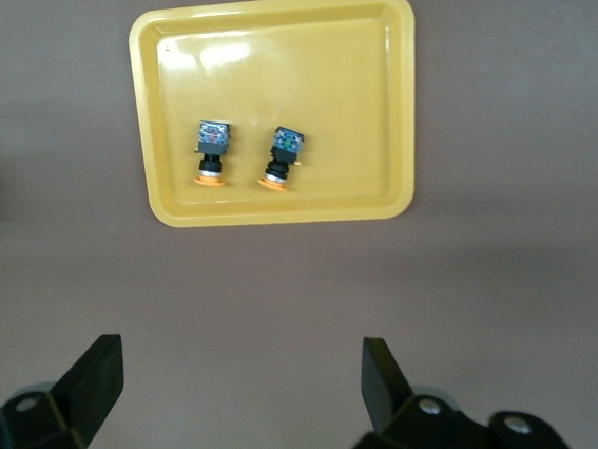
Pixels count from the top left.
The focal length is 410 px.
sensor-to-tray @ (377, 100) distance: 50.4cm
the tray @ (377, 100) span across: 34.0cm
